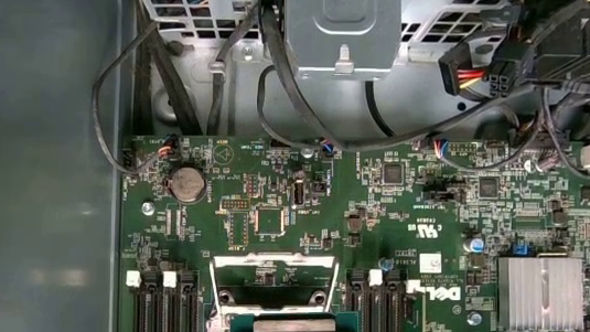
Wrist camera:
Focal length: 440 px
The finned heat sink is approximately 0.048 m in width.
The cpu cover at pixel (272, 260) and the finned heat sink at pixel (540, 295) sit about 0.156 m from each other.
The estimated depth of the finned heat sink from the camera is 0.248 m.
